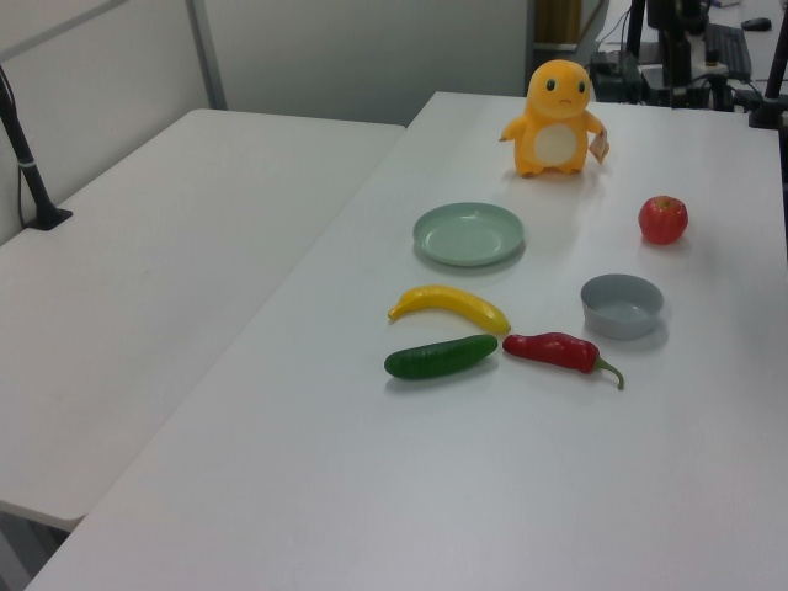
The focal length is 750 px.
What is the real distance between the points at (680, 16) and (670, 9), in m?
0.02
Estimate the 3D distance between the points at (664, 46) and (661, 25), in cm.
3.7
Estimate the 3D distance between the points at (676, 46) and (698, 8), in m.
0.07
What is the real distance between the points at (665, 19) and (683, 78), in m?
0.09
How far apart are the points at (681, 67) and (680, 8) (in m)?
0.08
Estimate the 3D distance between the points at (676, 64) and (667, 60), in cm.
3.7
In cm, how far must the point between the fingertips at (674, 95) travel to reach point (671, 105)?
5.1
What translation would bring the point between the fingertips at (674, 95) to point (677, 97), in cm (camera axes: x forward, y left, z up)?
-5.5, 1.5, -1.8
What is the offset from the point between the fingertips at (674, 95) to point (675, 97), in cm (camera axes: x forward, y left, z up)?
-5.4, 1.8, -1.8
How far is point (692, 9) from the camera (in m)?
1.07
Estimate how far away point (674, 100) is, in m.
1.13
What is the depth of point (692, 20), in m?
1.08
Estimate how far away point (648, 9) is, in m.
1.10
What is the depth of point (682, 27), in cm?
108.1
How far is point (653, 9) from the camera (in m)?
1.09
